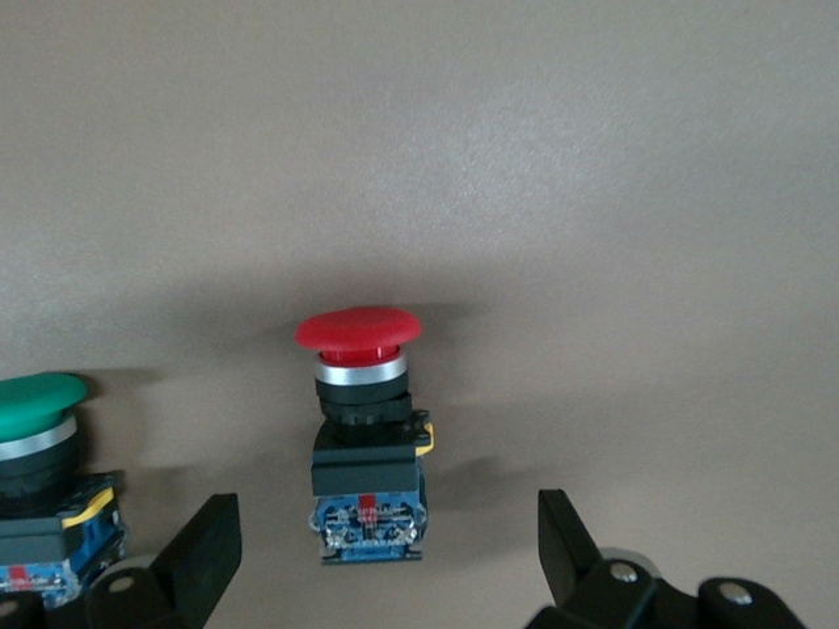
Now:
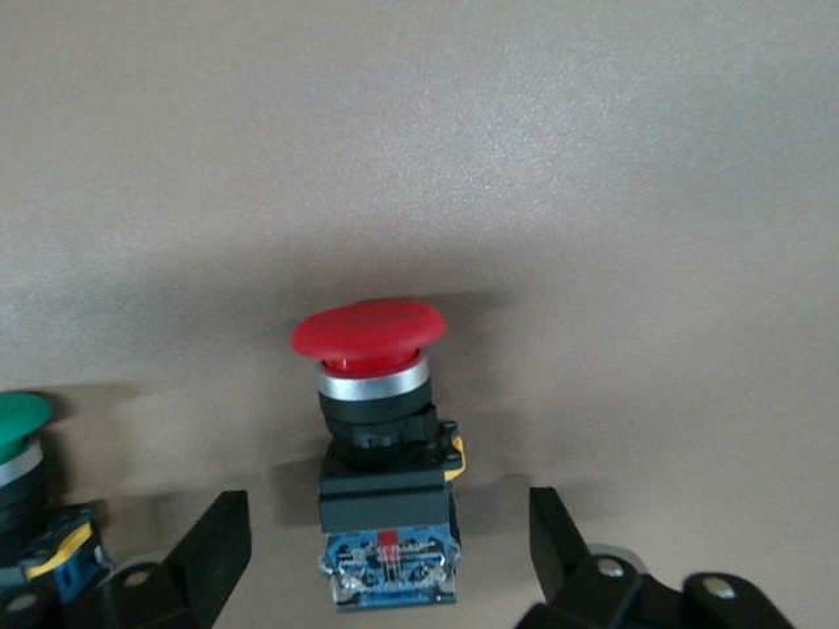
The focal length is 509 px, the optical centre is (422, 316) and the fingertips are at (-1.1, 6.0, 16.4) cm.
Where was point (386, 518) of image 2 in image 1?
[366, 485]
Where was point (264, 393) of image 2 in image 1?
[268, 381]
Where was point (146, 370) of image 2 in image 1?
[167, 358]
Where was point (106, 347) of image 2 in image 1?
[135, 338]
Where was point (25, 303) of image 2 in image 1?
[69, 298]
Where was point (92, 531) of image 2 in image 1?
[113, 495]
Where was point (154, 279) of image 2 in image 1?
[179, 282]
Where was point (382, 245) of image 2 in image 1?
[372, 261]
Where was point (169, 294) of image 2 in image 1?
[192, 294]
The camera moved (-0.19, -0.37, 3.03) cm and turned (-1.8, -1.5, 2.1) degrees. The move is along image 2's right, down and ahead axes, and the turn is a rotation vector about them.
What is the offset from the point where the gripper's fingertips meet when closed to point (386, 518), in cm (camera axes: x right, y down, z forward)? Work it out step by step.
In image 1: (366, 485)
Lens distortion: small
Without the rotation = (366, 485) rotated by (1.8, 1.5, -2.1) degrees = (386, 469)
Parallax in y = 469 - 518 = -49 px
Pixels from centre = 469 - 316 = 153 px
Depth = (focal length · move down - pixels from centre · move ahead) / parallax = (509 · (-0.37) - 153 · 3.03) / (-49) = (-188.33 - 463.59) / (-49) = -651.92 / (-49) = 13.3 cm
Right of the camera = (x - centre x) · depth / focal length = (386 - 422) · 13.3 / 509 = -0.9 cm
Down from the camera = (y - centre y) · depth / focal length = (518 - 316) · 13.3 / 509 = 5.3 cm
From the fingertips = (right, down, depth) - fingertips = (-0.9, 5.3, 13.3) - (-1.1, 6.0, 16.4) = (0.2, -0.7, -3.1) cm
Would the fingertips close on that exact spot? maybe
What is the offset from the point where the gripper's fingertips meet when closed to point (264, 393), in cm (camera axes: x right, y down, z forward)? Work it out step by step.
In image 1: (268, 381)
Lens distortion: small
Without the rotation = (268, 381) rotated by (1.8, 1.5, -2.1) degrees = (285, 370)
Parallax in y = 370 - 393 = -23 px
Pixels from centre = 370 - 316 = 54 px
Depth = (focal length · move down - pixels from centre · move ahead) / parallax = (509 · (-0.37) - 54 · 3.03) / (-23) = (-188.33 - 163.62) / (-23) = -351.95 / (-23) = 15.3 cm
Right of the camera = (x - centre x) · depth / focal length = (264 - 422) · 15.3 / 509 = -4.7 cm
Down from the camera = (y - centre y) · depth / focal length = (393 - 316) · 15.3 / 509 = 2.3 cm
From the fingertips = (right, down, depth) - fingertips = (-4.7, 2.3, 15.3) - (-1.1, 6.0, 16.4) = (-3.6, -3.7, -1.1) cm
Would the fingertips close on that exact spot? no
